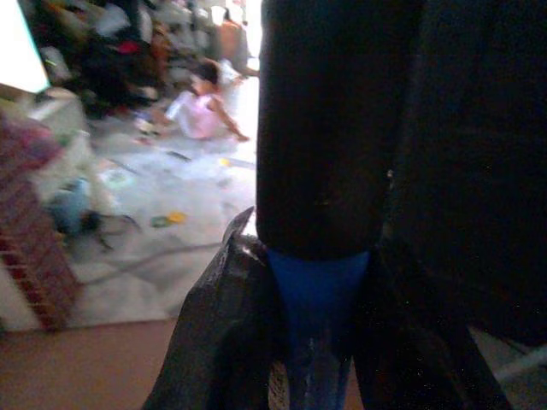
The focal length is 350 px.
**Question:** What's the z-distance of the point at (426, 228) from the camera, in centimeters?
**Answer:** 92.6

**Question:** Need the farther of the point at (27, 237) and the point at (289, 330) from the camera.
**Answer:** point at (27, 237)

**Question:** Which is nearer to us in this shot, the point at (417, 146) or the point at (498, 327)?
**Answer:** point at (417, 146)

